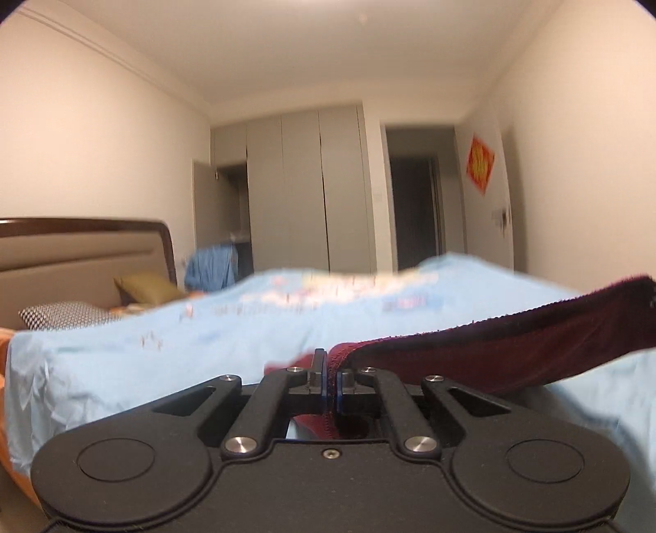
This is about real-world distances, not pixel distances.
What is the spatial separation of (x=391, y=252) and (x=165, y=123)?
8.699 feet

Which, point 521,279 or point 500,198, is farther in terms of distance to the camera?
point 500,198

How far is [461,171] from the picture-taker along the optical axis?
9.678 feet

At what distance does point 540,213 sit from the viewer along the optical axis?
2193 mm

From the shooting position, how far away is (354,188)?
10.152ft

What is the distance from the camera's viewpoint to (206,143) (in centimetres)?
310.9

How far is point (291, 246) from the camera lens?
3.221 meters

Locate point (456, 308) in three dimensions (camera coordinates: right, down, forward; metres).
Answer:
(0.394, 0.089, 0.922)

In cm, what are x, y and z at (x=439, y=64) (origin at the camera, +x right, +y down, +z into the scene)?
(110.1, -224.3, 246.9)

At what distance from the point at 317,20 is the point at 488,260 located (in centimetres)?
263.7

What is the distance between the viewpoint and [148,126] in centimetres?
210.3

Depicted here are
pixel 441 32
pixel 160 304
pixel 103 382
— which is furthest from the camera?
pixel 441 32

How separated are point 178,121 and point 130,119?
2.466 feet

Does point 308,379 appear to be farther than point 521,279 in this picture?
No

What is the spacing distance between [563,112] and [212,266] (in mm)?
3336

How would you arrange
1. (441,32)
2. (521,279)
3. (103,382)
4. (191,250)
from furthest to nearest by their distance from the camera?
(191,250) > (441,32) > (521,279) > (103,382)

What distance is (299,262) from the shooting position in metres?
3.235

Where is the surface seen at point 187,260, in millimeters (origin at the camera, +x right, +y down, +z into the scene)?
(-1443, -198, 2783)

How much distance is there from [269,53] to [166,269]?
2149mm

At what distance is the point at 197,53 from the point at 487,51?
2.751 m

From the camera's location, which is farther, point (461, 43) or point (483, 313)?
point (461, 43)

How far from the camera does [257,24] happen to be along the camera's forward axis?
178.0cm

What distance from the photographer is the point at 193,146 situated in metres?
2.855
